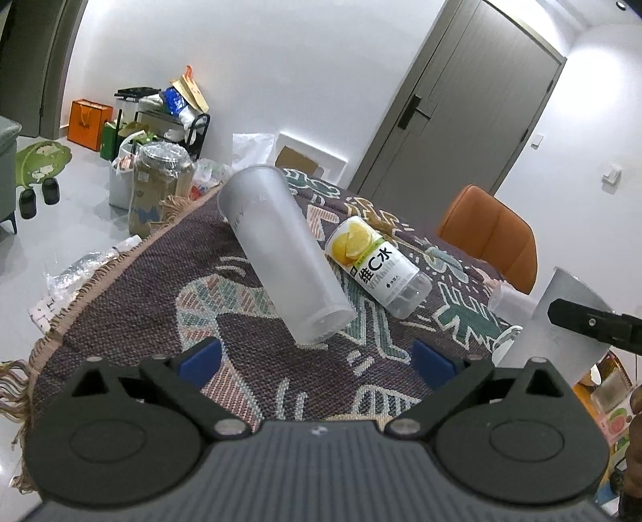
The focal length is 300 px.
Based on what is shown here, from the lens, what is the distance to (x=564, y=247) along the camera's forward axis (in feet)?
3.23

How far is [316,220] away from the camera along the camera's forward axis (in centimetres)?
45.1

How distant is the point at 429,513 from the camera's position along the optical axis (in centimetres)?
3.4

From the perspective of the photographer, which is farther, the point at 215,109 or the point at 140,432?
the point at 215,109

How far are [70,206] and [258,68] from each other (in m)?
1.31

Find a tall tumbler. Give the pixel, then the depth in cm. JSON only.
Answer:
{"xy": [280, 252], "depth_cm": 25.1}

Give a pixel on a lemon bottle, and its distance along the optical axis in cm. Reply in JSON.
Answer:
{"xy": [377, 266], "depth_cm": 32.0}

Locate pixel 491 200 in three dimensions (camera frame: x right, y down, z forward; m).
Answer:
(0.578, -0.224, 0.857)

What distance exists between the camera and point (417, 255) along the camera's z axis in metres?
0.51

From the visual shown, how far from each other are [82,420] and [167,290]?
7.83 inches

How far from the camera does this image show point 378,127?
5.122 feet

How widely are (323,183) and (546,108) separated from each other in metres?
1.77

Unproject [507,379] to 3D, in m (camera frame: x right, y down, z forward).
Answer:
(0.061, 0.036, 0.077)

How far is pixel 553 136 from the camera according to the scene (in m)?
1.17

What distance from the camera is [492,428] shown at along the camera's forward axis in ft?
0.17

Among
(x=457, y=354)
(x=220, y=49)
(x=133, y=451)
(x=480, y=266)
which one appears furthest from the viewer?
(x=220, y=49)

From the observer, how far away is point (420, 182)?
5.560 ft

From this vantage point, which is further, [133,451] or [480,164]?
[480,164]

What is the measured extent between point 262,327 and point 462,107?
5.806 feet
